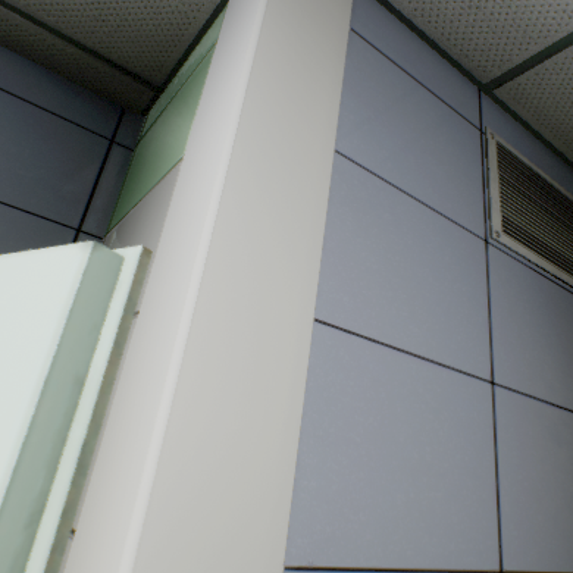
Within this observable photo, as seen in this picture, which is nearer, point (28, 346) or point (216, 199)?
point (28, 346)

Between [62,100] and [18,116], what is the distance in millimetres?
215

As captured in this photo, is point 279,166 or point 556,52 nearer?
point 279,166

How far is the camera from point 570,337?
6.00ft

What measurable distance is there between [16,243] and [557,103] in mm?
2284

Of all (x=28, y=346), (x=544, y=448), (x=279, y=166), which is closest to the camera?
(x=28, y=346)

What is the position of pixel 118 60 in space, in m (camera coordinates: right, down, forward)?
(-0.73, -0.99, 2.00)

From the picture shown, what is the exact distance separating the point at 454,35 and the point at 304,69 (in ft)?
2.55

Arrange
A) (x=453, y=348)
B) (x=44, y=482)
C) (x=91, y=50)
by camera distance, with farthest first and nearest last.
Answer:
(x=91, y=50) > (x=453, y=348) > (x=44, y=482)

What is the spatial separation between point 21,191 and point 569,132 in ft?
7.80

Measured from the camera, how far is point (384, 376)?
1.20 meters

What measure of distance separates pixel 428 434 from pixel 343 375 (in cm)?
32

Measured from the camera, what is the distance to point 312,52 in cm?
125

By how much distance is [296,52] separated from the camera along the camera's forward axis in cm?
122

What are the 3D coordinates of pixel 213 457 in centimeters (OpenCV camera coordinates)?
(-13, 30, 86)

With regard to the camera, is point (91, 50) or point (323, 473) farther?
point (91, 50)

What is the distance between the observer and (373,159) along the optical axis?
1.36 m

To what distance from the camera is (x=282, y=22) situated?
3.97 feet

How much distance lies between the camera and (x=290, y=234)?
107 cm

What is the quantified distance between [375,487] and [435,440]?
0.25 meters

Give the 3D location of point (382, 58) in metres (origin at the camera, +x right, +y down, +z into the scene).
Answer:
(0.32, -0.77, 1.51)

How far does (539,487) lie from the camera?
1.48 metres

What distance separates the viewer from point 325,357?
1.10 metres
